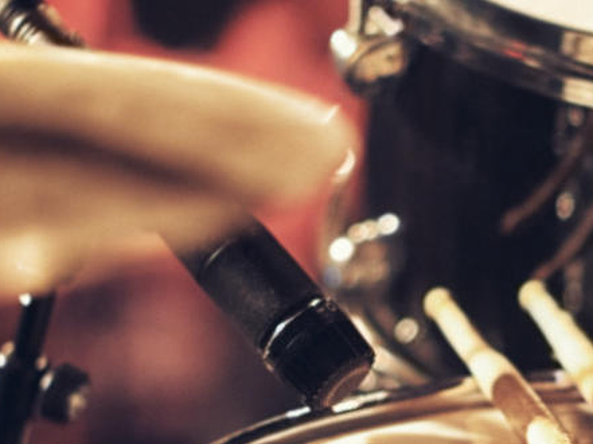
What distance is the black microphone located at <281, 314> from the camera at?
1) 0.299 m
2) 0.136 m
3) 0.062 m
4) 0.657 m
4

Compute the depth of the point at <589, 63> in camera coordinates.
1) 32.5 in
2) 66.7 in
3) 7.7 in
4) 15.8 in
1

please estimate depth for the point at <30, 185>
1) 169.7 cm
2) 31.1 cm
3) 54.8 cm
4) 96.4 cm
3

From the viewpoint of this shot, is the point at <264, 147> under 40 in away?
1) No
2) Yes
2

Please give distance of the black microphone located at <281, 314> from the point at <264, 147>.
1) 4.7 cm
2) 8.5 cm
2

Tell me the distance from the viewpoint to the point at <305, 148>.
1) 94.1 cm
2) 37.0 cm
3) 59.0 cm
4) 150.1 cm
3

